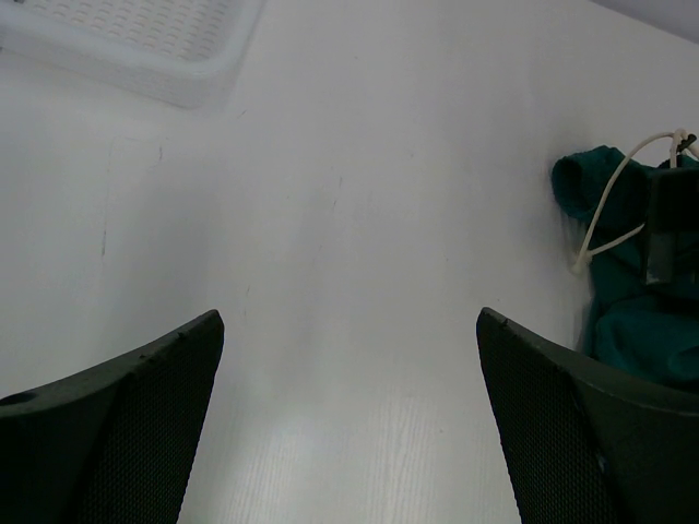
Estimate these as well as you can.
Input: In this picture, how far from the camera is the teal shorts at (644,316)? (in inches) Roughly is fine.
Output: 17
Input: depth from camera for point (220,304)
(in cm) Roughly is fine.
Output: 37
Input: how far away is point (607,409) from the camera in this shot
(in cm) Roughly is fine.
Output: 7
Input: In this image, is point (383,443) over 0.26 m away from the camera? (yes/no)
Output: Yes.
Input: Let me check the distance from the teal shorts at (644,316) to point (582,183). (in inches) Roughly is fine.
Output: 6
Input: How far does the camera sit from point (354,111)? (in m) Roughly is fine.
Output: 0.45
